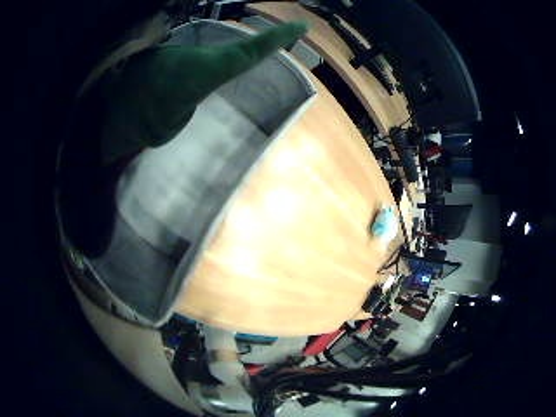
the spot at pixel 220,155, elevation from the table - 0.9in
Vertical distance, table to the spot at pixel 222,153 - 0.9in
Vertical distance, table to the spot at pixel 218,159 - 0.9in
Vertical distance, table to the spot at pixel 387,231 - 2.8in
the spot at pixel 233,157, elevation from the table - 0.9in
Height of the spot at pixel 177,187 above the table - 0.8in
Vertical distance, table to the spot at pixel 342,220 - 0.0in
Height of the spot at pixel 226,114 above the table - 0.9in
